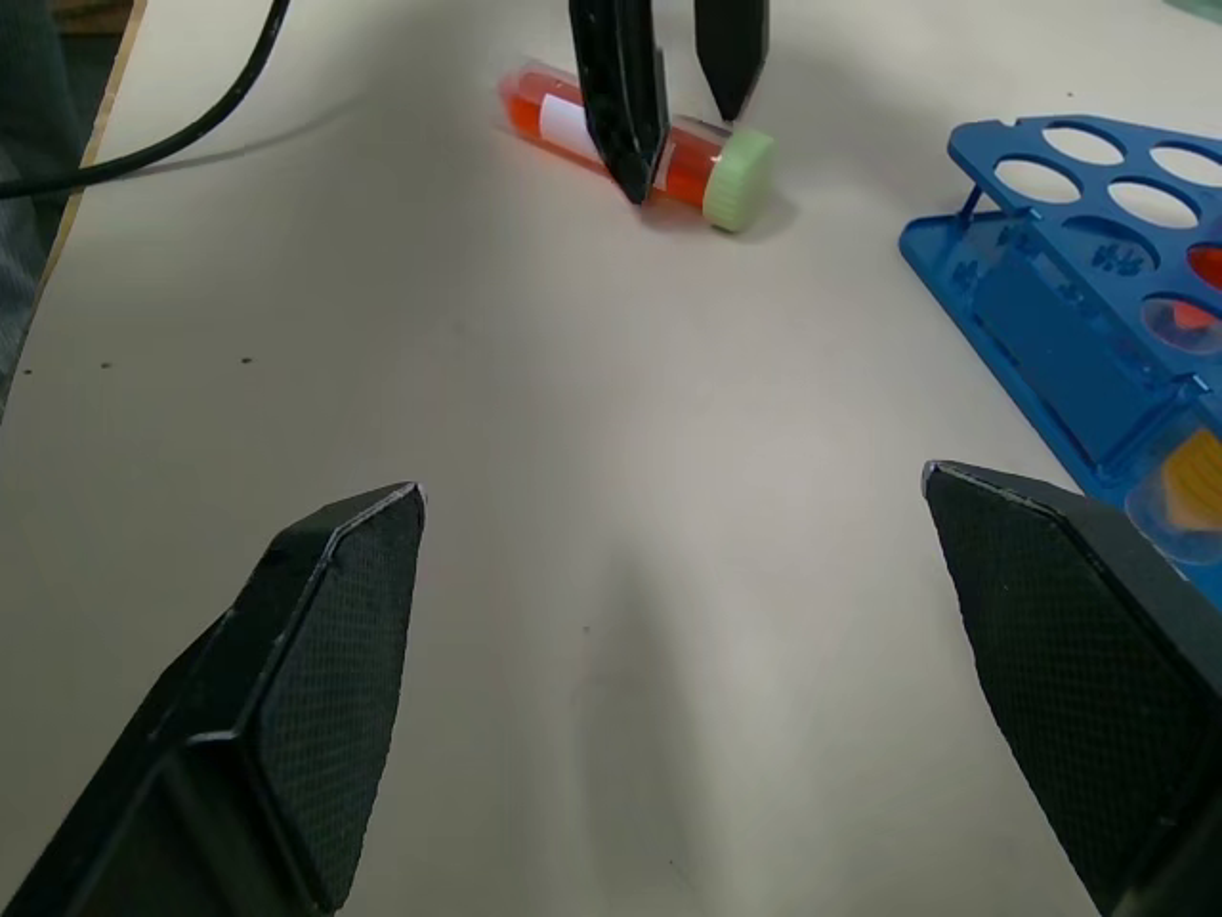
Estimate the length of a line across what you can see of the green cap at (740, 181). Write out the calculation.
Actual span ≈ 3.4 cm
Opposite edges: (721, 228), (762, 133)
Span in pixels = √((762 - 721)² + (228 - 133)²) = 103 px
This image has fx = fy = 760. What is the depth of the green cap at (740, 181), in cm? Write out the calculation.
Depth = focal length · actual span / span in pixels = 760 · 3.4 / 103 = 25.1 cm
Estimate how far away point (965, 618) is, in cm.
9.1
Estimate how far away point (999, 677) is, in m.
0.08
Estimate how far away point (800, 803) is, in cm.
14.9
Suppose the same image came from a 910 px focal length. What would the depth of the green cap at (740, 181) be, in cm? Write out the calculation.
Depth = focal length · actual span / span in pixels = 910 · 3.4 / 103 = 30.0 cm
